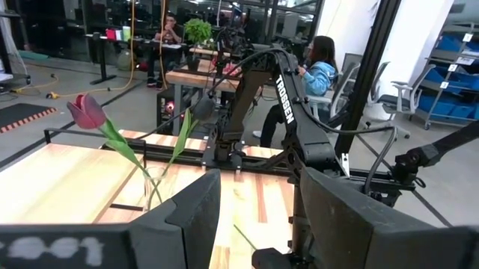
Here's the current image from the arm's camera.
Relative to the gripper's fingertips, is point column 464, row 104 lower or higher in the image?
In the image, point column 464, row 104 appears higher than the gripper's fingertips.
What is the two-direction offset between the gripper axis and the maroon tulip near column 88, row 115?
Move the gripper 21.0 cm to the left and 2.6 cm down.
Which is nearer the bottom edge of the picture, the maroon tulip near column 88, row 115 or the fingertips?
The fingertips are closer to the bottom edge than the maroon tulip near column 88, row 115.
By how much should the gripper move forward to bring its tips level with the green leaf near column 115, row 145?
About 24.9 cm.
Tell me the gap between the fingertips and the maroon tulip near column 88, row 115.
Around 29.7 cm, I'd say.
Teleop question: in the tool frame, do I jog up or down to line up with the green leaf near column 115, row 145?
In the tool frame, pointing straight at the green leaf near column 115, row 145 requires the gripper to move down.
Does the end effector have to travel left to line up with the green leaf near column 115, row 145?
yep
